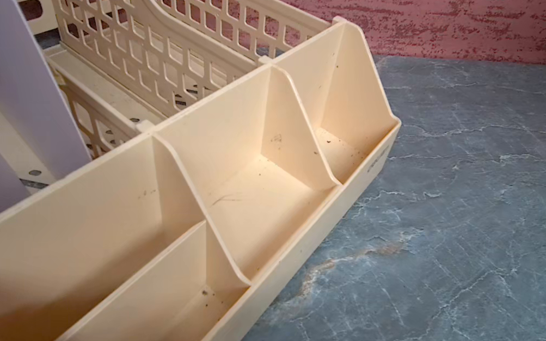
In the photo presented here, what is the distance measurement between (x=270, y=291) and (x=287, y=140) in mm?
85

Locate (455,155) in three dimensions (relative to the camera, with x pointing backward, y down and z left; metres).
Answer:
(-0.318, -0.013, -0.158)

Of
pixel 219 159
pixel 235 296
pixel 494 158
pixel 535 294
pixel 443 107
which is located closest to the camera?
pixel 235 296

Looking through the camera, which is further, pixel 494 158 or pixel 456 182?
pixel 494 158

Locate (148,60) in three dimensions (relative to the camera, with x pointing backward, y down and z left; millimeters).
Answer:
(-288, -81, 98)

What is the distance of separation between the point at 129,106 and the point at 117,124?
0.151 m

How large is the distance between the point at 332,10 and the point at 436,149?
20.5 centimetres

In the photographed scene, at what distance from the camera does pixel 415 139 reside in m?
0.326

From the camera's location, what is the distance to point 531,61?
47.8 centimetres

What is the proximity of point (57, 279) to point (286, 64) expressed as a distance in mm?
151

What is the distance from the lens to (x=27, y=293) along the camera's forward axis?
0.133m

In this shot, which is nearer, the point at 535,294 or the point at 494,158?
the point at 535,294

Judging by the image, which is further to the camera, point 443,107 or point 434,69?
point 434,69

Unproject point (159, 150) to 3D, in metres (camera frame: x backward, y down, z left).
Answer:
(-0.151, -0.008, 0.047)

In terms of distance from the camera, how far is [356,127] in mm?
291

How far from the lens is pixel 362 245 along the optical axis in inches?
9.59

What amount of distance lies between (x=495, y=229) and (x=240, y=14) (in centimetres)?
25.4

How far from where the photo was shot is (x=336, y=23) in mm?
249

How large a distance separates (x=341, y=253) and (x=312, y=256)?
0.063 ft

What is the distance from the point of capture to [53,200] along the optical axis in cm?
12.5

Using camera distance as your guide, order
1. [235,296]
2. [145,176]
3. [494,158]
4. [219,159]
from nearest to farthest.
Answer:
[145,176] < [235,296] < [219,159] < [494,158]

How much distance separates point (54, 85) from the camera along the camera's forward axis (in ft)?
0.409

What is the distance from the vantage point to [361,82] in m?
0.270
